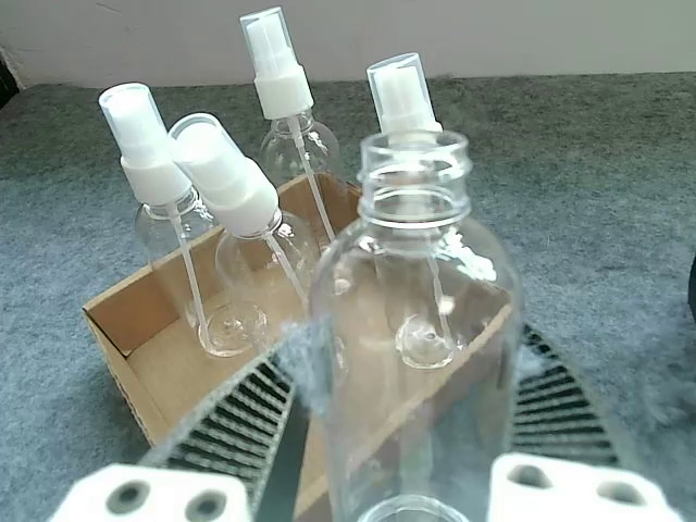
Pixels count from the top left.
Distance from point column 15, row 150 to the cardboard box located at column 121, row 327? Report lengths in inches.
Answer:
Approx. 11.5 inches.
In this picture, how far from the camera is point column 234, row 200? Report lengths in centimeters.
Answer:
Approx. 15.7 centimeters.
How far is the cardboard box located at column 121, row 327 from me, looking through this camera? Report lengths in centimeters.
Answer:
Approx. 26.0 centimeters.
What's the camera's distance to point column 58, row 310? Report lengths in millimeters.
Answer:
Approx. 303 millimeters.
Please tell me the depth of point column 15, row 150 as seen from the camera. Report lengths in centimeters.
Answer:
Approx. 44.4 centimeters.
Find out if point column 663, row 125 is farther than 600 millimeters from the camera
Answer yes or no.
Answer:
No.
